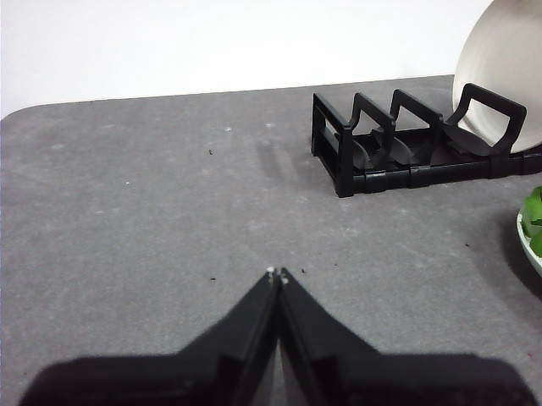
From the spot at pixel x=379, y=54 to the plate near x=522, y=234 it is 582 mm.
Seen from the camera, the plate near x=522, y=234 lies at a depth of 306 mm.
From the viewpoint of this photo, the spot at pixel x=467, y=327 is 265 mm away.
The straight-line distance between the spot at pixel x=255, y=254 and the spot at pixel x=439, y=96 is 547 mm.
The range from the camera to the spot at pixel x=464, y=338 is 258 mm.
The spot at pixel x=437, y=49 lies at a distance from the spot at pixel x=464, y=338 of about 714 mm.
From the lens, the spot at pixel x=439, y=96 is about 709 mm away.
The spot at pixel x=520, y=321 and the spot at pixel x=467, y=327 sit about 38 mm from each other.
